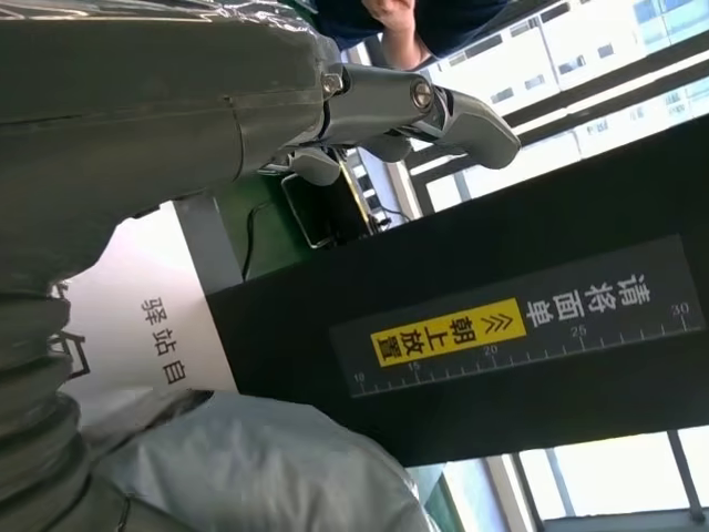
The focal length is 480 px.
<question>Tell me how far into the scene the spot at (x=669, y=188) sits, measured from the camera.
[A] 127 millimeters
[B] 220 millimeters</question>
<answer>B</answer>
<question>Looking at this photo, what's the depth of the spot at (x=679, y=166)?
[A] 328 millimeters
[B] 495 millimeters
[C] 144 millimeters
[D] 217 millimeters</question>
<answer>D</answer>
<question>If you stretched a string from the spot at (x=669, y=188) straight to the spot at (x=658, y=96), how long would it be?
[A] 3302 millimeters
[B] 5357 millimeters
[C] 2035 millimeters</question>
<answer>A</answer>
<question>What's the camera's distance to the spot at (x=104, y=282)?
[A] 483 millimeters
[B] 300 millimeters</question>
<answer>B</answer>
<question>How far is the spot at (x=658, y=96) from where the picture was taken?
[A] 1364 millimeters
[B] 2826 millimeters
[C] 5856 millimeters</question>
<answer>B</answer>
